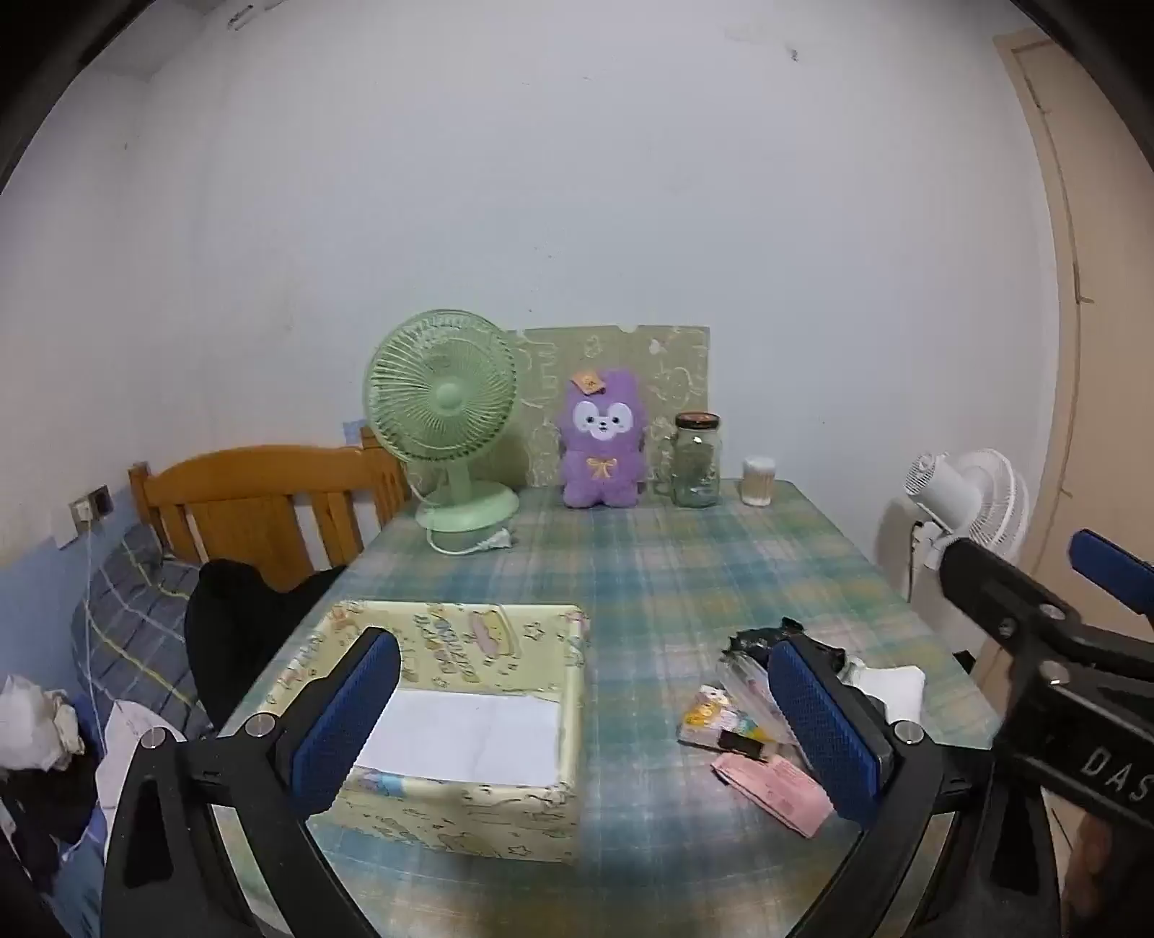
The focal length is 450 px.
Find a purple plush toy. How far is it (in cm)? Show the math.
Position in the image: (603, 425)
Opposite edges: (601, 372), (603, 502)
Span in pixels = sqrt((603 - 601)^2 + (502 - 372)^2) = 130 px
Actual span: about 21.1 cm
Depth = focal length * actual span / span in pixels = 450 * 21.1 / 130 = 73.0 cm
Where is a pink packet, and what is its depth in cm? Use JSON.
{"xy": [779, 786], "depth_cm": 23.2}
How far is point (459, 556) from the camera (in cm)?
57.2
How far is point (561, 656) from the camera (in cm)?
31.7
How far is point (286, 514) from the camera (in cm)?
80.6
